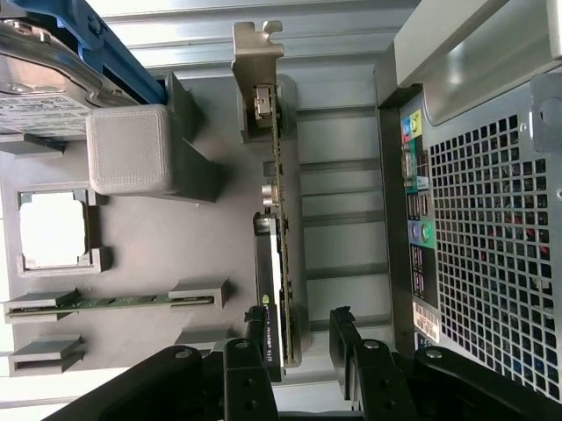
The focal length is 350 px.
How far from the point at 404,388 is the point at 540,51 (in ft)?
0.372

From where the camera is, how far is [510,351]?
14.6 cm

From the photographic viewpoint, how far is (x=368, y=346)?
0.338 ft

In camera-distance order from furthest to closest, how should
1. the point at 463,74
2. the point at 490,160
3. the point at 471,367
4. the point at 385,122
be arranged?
the point at 385,122
the point at 463,74
the point at 490,160
the point at 471,367

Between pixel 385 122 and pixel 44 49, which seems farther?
pixel 385 122

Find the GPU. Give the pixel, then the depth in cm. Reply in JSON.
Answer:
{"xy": [283, 220], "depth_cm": 18.1}

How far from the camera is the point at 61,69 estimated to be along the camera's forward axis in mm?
129

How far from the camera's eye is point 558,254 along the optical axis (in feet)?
0.381

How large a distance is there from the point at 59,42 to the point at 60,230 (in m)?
0.162

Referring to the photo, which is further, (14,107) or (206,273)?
(206,273)

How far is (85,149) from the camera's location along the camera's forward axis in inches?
9.96

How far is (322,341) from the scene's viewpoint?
26.2 cm

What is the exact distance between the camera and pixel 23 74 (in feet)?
0.425

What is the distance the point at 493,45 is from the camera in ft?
0.467

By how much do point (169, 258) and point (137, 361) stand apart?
82 mm

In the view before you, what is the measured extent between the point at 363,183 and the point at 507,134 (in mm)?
127

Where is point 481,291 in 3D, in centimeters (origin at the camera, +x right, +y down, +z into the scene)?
(9.9, 3.8, 16.9)

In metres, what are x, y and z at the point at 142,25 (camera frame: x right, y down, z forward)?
(-0.103, -0.141, 0.255)
